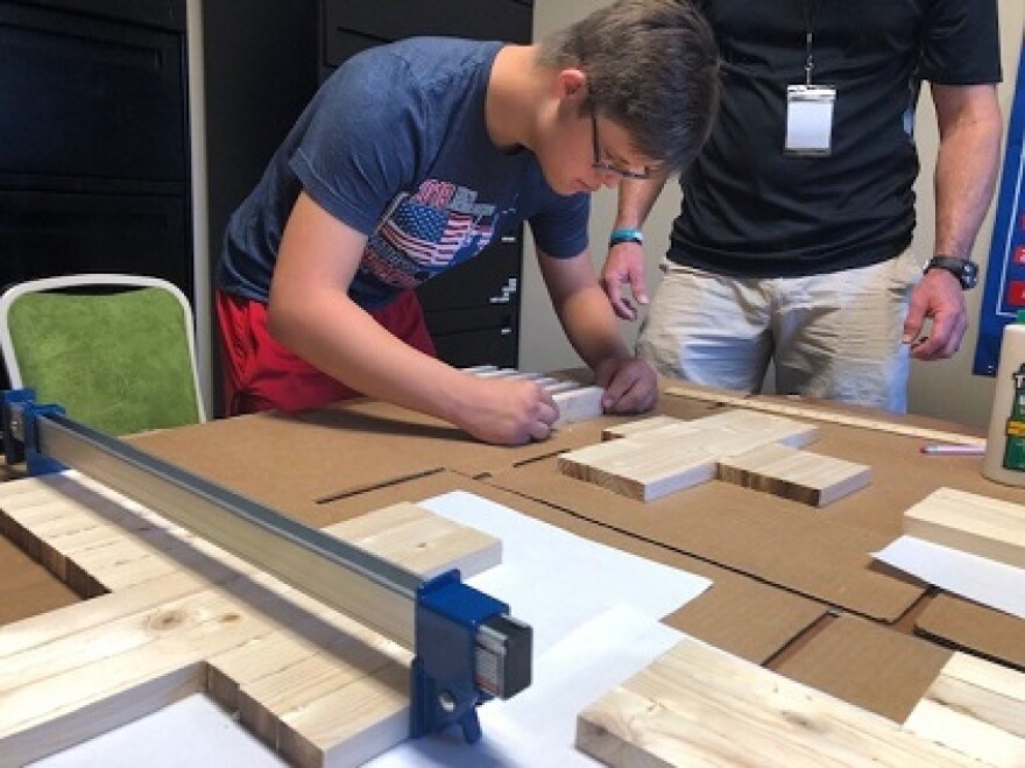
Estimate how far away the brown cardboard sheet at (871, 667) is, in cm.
56.1
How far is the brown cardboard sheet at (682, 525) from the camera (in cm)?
78.0
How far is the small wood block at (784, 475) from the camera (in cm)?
91.5
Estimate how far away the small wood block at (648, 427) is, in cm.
109.6
